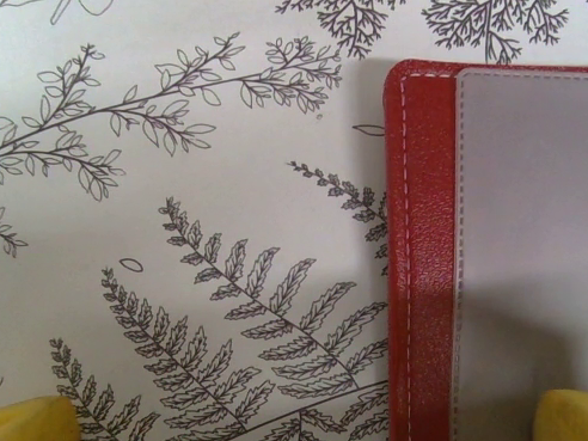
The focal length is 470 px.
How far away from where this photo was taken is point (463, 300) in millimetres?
93

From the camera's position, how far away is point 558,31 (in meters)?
0.107

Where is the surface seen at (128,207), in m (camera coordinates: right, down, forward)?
(-0.036, -0.003, 0.101)

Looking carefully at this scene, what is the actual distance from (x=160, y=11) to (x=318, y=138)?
0.153ft

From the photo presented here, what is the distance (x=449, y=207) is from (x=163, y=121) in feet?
0.210

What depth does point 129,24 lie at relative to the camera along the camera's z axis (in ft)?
0.354

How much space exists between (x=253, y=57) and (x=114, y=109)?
33 mm

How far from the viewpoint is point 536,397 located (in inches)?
3.62

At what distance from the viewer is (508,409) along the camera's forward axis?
92mm

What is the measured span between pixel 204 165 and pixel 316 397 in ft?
0.180

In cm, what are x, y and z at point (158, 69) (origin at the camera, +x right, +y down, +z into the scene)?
(-3.0, -3.4, 10.6)

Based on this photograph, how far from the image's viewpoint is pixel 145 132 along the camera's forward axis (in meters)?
0.104

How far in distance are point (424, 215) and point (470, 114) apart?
0.022 m

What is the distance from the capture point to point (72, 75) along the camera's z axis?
0.106 m

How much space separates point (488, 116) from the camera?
93mm

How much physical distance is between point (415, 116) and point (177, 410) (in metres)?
0.077

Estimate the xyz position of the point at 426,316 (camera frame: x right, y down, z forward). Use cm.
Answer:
(2.6, 1.9, 9.2)

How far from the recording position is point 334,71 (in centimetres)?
10.6
